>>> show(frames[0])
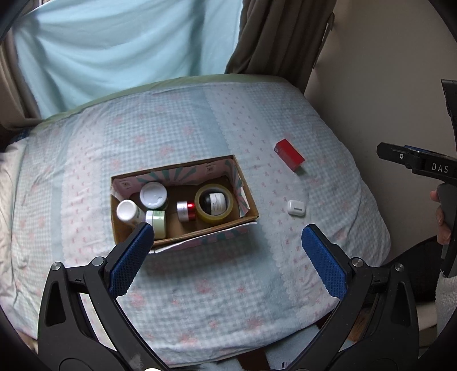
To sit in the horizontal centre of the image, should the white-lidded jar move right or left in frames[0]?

right

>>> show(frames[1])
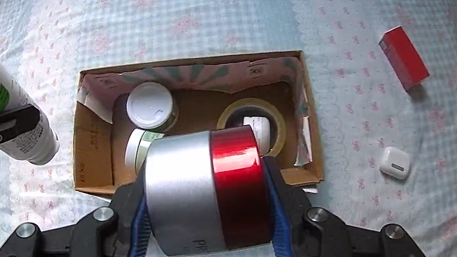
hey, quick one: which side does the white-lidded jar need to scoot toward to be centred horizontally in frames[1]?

right

